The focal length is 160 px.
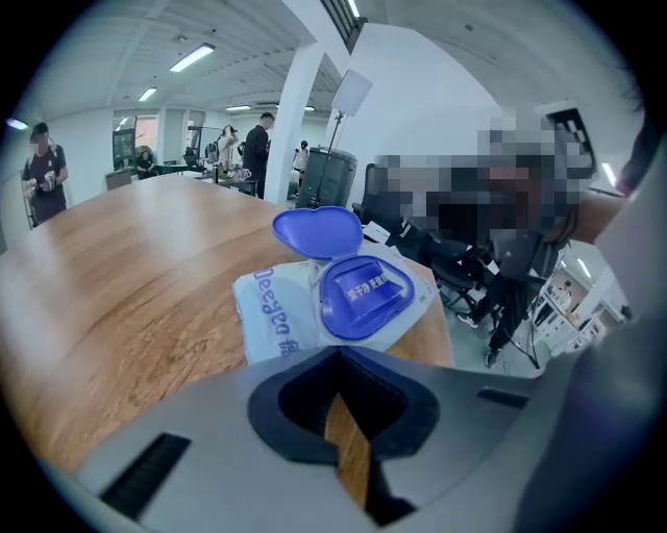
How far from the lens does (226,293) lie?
13.1 cm

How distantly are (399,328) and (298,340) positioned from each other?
87mm

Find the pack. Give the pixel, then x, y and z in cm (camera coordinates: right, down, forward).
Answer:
(273, 319), at (-4.6, 3.9, 10.9)

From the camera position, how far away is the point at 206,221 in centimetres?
21.7

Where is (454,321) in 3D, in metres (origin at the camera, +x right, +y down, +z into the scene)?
(1.268, 0.581, 1.406)

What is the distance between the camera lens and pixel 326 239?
7.23 inches

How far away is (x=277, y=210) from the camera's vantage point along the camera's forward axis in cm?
32.9

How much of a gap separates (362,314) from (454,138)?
2878 mm

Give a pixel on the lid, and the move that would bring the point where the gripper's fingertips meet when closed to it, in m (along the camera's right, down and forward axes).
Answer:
[317,229], offset (-0.031, -0.099, 0.078)

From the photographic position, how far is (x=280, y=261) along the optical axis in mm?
193

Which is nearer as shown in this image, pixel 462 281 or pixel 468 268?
pixel 462 281

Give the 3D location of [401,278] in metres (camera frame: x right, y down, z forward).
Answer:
(0.072, 0.013, 0.166)

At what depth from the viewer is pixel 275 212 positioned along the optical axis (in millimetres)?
314

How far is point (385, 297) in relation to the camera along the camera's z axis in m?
0.141

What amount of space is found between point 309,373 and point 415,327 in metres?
0.136

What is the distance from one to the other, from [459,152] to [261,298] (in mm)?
2892

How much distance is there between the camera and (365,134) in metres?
1.903

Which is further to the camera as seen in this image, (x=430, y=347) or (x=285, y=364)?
(x=430, y=347)

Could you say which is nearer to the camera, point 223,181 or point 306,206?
point 223,181
